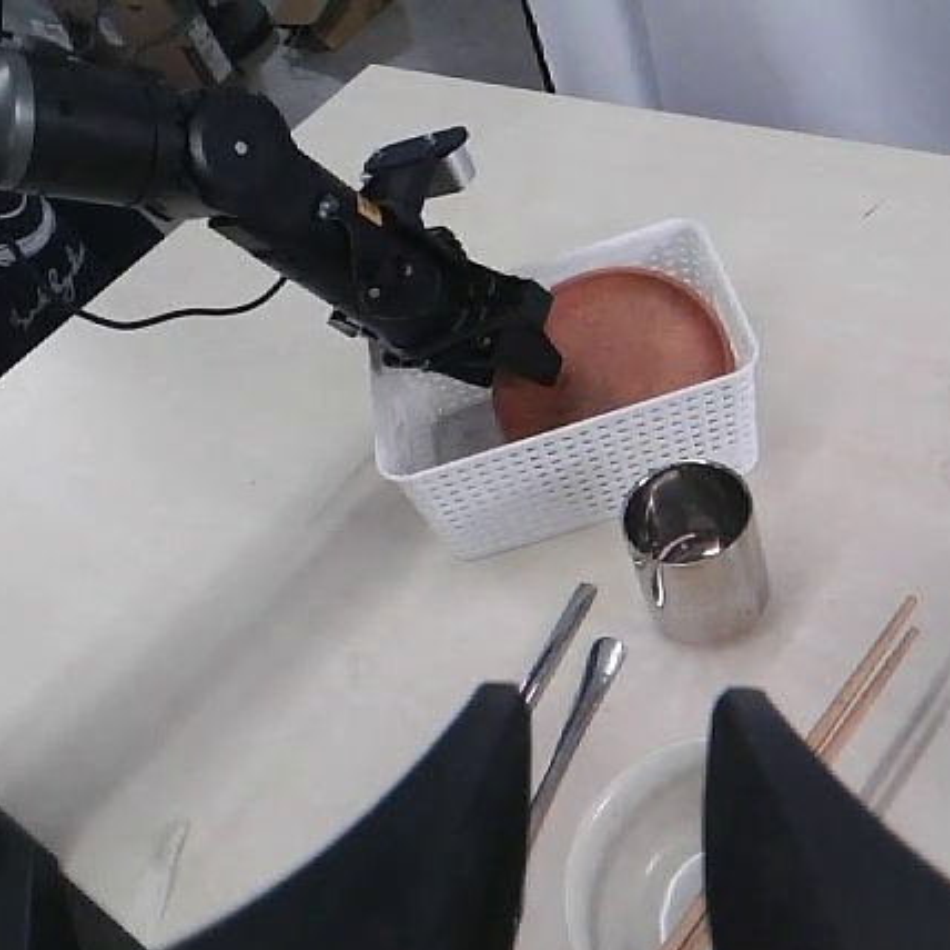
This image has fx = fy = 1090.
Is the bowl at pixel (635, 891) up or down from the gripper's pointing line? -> Down.
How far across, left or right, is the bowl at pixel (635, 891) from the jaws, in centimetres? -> Right: 2.1 centimetres.
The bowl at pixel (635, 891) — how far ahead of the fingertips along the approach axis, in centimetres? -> 28.8 centimetres.
